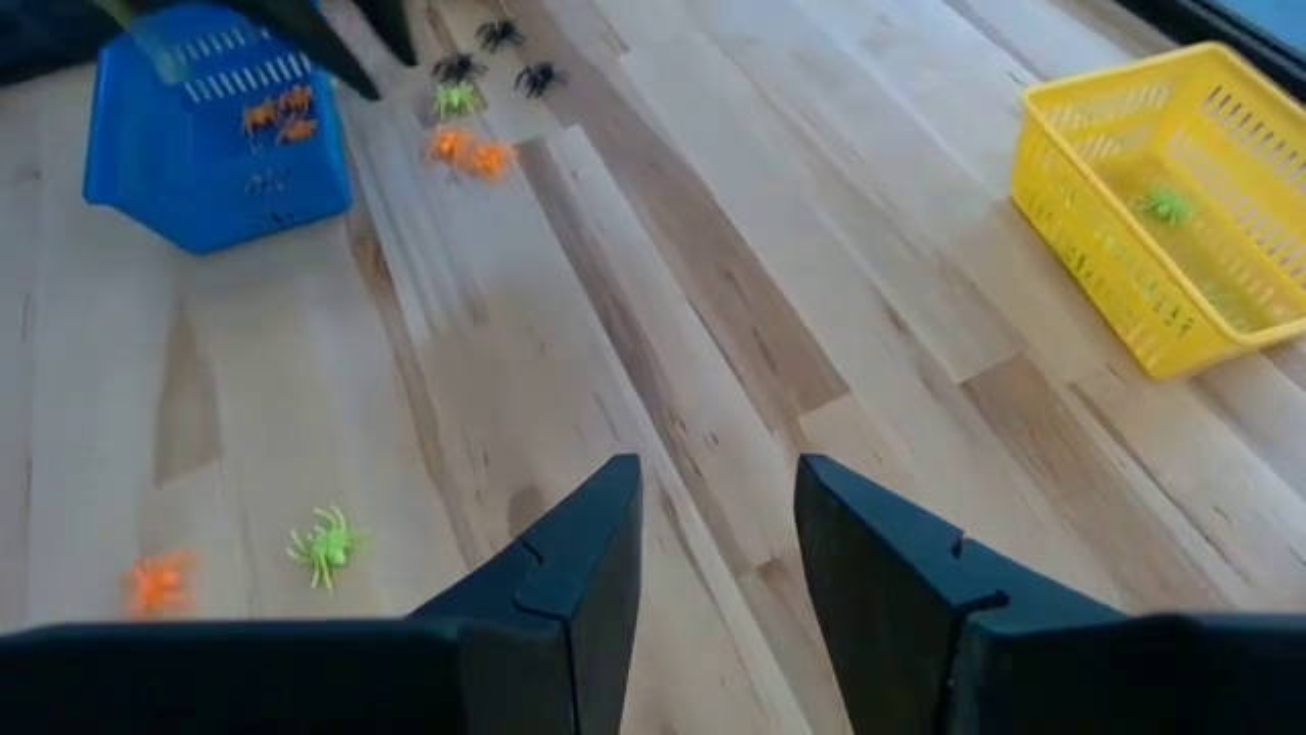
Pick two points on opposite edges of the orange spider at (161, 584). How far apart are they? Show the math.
Actual span ≈ 2.3 cm
Endpoints: (128, 590), (184, 580)
Span in pixels = √((184 − 128)² + (590 − 580)²) = 57 px
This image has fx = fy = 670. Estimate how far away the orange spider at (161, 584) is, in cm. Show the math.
Distance from the camera = focal length × actual span / span in pixels = 670 × 2.3 / 57 = 27.0 cm
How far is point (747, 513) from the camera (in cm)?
27.5
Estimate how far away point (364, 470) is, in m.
0.292
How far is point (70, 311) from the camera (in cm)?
34.5
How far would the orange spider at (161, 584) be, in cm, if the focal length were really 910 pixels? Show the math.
Distance from the camera = focal length × actual span / span in pixels = 910 × 2.3 / 57 = 36.7 cm
